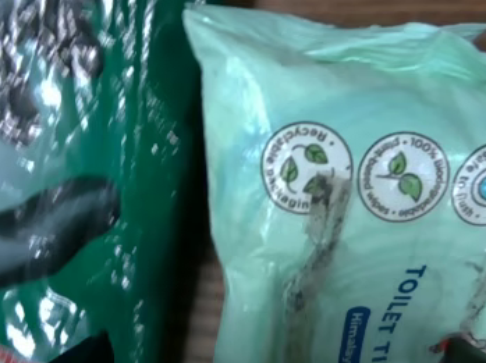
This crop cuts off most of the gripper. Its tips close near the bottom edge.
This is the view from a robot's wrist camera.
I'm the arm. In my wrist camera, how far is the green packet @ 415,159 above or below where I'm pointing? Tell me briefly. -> Should be 0.045 meters up.
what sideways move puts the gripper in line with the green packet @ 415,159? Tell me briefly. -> It comes to 0.023 meters right.
